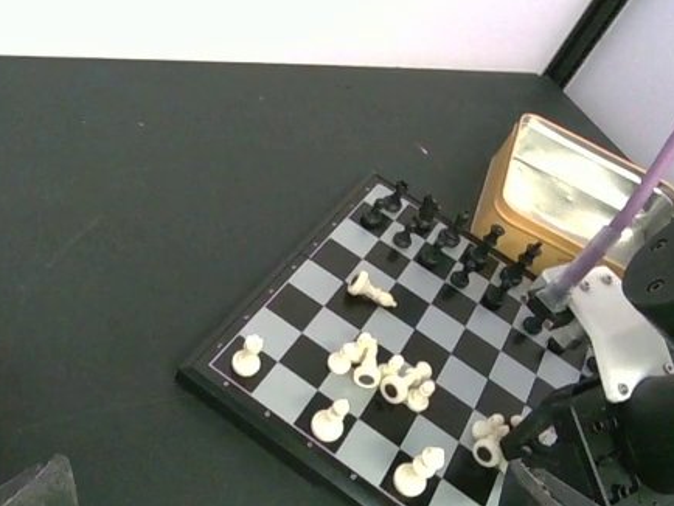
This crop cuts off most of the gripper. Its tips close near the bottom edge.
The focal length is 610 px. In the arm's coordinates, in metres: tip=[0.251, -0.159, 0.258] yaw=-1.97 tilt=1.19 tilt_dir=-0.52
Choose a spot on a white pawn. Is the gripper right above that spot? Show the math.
White pawn: pixel (326, 421)
Going straight down, the gripper lands: below the image
Offset right in the image ≈ 0.089 m
Offset up in the image ≈ 0.147 m
Image right, in the arm's axes = (cos(yaw), sin(yaw)) = (cos(-1.97), sin(-1.97)) = (-0.389, -0.921)
Image up, in the arm's axes = (-sin(yaw), cos(yaw)) = (0.921, -0.389)
Move = offset right * image right + offset up * image up = 0.089 * (-0.389, -0.921) + 0.147 * (0.921, -0.389) = (0.101, -0.139) m
Target = tip + move = (0.251, -0.159) + (0.101, -0.139) = (0.352, -0.298) m
Length of the move = sqrt(0.101^2 + (-0.139)^2) = 0.172 m
Lined up (within 0.02 m)? 0.172 >= 0.02, so no
